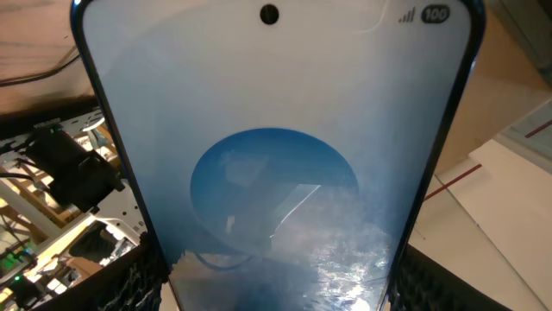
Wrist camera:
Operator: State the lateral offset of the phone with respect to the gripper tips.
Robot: 0.1 centimeters to the right.
